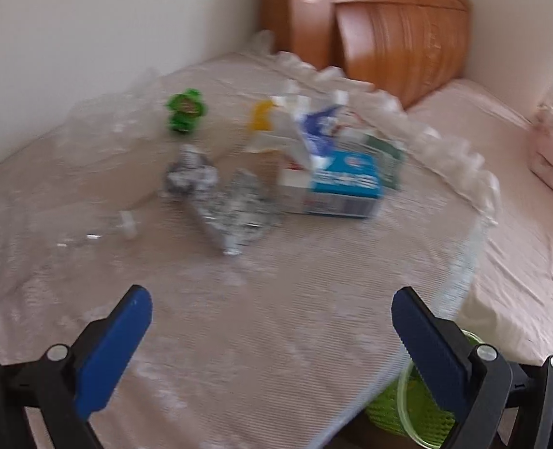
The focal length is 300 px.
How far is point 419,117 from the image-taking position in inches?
39.96

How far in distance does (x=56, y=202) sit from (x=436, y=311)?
466 mm

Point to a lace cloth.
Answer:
(228, 331)

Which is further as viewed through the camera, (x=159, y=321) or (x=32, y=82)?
(x=32, y=82)

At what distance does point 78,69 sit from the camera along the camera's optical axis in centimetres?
37.9

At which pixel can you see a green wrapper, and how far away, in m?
[185,110], 0.360 m

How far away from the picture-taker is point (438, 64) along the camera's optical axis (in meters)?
0.99

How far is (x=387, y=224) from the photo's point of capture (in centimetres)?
32.2

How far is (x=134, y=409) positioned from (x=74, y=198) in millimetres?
262

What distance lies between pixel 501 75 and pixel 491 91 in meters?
0.13

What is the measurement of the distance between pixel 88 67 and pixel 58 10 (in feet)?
0.42

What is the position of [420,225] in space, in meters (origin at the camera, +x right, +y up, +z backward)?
(0.171, -0.003, -0.324)

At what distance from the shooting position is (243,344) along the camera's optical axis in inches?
9.38

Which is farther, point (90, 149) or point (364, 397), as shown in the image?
point (90, 149)

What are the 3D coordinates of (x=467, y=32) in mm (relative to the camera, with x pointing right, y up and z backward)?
(1065, 1035, -1124)

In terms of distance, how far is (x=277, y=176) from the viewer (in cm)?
35.2

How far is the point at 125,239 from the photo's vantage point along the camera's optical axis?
0.29m

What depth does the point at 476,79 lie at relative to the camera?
1.36 m

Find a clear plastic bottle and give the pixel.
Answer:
(103, 234)

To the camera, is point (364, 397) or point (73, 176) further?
point (73, 176)
